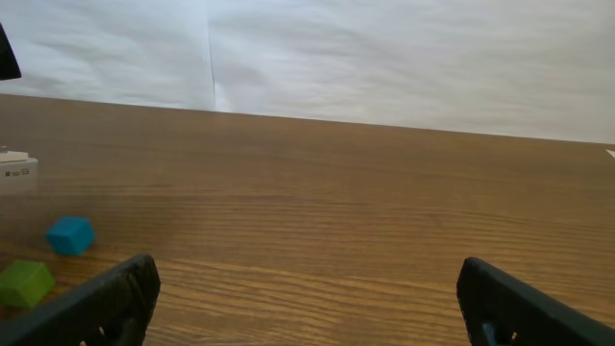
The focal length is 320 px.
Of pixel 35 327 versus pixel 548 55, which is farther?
pixel 548 55

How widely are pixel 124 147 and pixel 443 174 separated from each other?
19.90 inches

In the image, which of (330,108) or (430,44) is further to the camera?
(330,108)

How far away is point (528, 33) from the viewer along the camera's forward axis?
0.51 m

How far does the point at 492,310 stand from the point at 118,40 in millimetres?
710

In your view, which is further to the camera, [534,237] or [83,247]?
[534,237]

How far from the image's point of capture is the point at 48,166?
445 millimetres

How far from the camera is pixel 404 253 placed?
33.9 centimetres

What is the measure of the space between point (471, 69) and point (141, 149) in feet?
1.90

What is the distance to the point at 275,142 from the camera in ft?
1.78

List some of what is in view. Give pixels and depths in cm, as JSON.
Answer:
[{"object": "blue cube", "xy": [70, 235], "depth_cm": 30.5}]

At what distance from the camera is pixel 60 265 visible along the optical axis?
11.92 inches

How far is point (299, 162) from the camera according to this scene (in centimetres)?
49.1

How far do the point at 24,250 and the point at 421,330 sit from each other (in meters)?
0.39

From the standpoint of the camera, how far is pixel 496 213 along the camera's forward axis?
1.328 ft

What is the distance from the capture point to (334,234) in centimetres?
35.8

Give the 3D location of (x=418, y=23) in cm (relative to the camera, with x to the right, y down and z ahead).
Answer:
(18.9, -25.6, 52.4)

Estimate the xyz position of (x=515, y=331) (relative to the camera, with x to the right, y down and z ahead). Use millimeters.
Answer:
(48, 36, 72)
